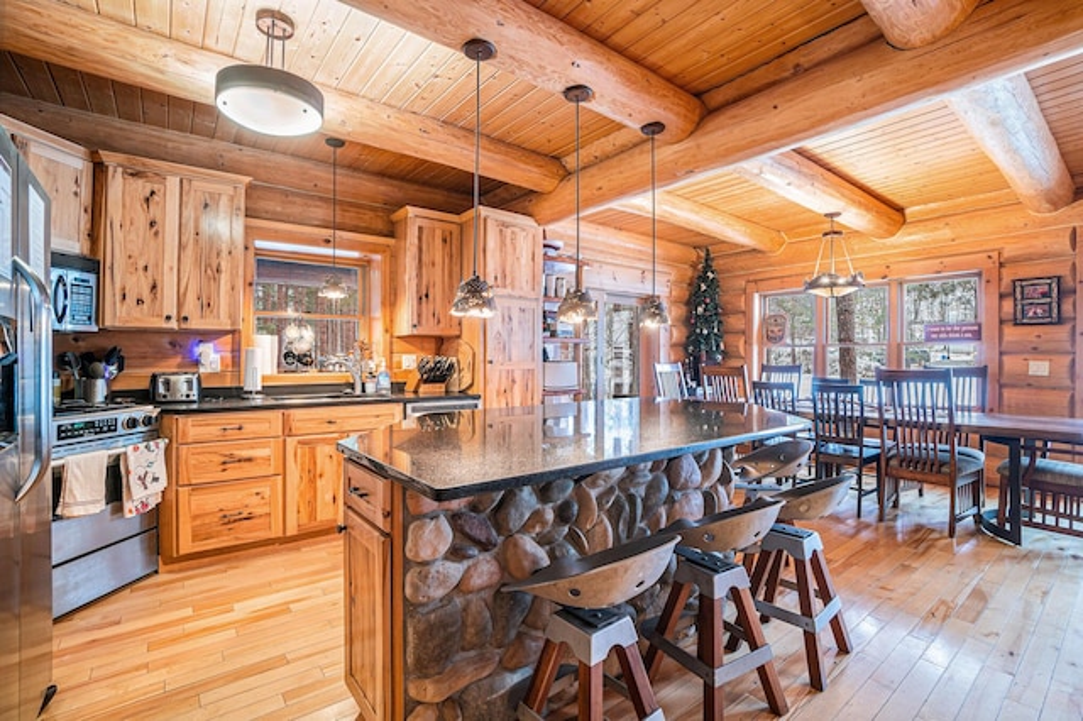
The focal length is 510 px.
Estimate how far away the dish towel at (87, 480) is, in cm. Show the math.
Edges: (84, 453), (83, 516)
Real size ≈ 31.7 cm
Size in pixels = √((84 - 83)² + (516 - 453)²) = 63 px
Depth = focal length × real size / size in pixels = 510 × 31.7 / 63 = 256.6 cm
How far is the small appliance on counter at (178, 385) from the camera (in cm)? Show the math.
Edges: (149, 387), (201, 387)
Real size ≈ 34.0 cm
Size in pixels = 201 - 149 = 52 px
Depth = focal length × real size / size in pixels = 510 × 34.0 / 52 = 333.5 cm
